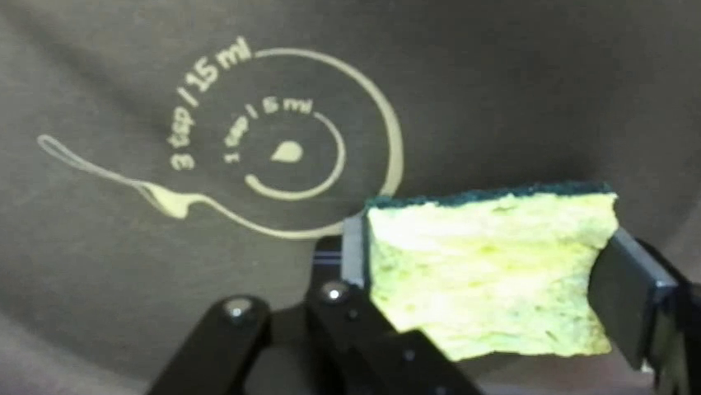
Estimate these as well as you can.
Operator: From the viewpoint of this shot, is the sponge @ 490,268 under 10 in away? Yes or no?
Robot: yes
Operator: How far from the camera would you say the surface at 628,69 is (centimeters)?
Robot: 13.9 cm
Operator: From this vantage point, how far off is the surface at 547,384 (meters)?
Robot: 0.191 m
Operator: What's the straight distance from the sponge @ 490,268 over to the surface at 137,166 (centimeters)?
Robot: 9.6 cm
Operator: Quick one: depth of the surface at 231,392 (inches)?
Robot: 3.8 in
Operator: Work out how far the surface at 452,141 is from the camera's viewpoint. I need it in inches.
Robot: 6.0 in
